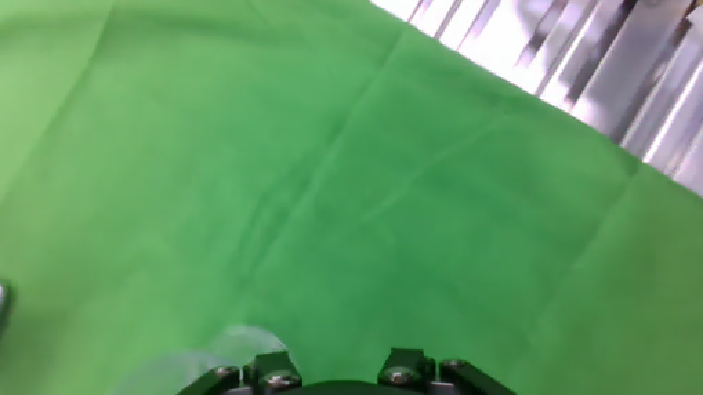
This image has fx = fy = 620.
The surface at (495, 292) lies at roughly 0.420 meters from the camera.
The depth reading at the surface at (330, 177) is 0.430 meters.
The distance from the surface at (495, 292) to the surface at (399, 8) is 0.205 meters.
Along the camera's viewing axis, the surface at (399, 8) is 0.434 meters out.
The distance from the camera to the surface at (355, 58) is 0.430 meters.
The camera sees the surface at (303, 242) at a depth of 0.429 meters.
